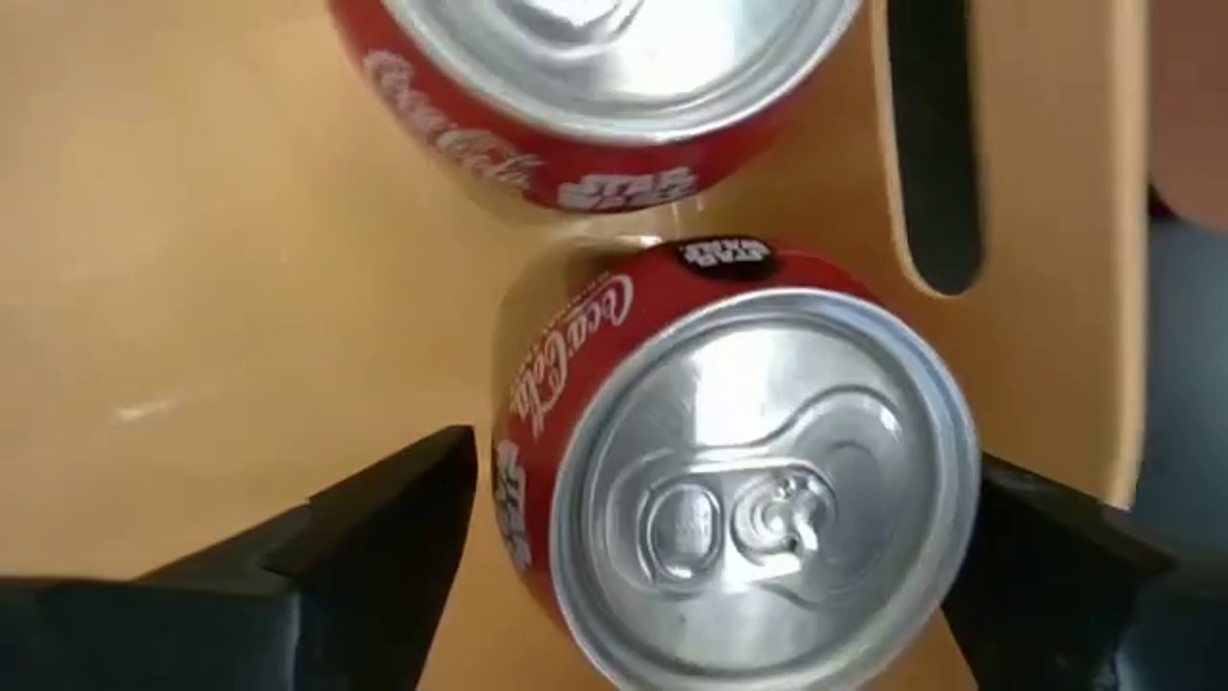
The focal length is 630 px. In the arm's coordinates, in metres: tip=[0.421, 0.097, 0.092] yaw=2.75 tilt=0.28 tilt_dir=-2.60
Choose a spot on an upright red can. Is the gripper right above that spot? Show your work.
Upright red can: pixel (739, 519)
Going straight down, the gripper lands at: (683, 455)
Error right in the picture ≈ -0.003 m
Error up in the picture ≈ 0.004 m
Picture right, in the arm's axes = (cos(yaw), sin(yaw)) = (cos(2.75), sin(2.75)) = (-0.924, 0.382)
Picture up, in the arm's axes = (-sin(yaw), cos(yaw)) = (-0.382, -0.924)
Move = error right * picture right + error up * picture up = -0.003 * (-0.924, 0.382) + 0.004 * (-0.382, -0.924) = (0.001, -0.005) m
New position = tip + move = (0.421, 0.097) + (0.001, -0.005) = (0.422, 0.092) m
Length of the move = sqrt(0.001^2 + (-0.005)^2) = 0.005 m
Lined up (within 0.02 m)? 0.005 < 0.02, so yes
